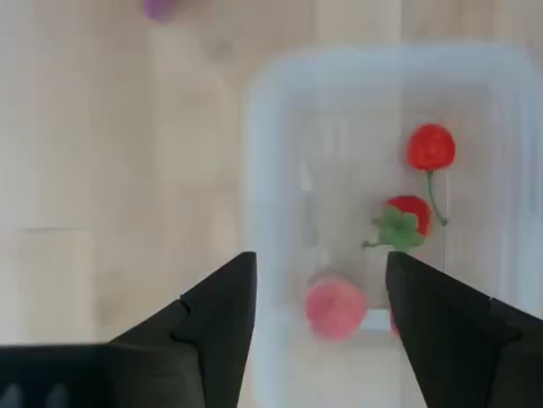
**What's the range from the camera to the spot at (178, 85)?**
Around 8.4 inches.

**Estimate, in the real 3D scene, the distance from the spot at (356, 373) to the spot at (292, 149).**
Around 5.3 inches.

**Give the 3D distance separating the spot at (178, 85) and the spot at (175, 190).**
Around 2.4 inches.

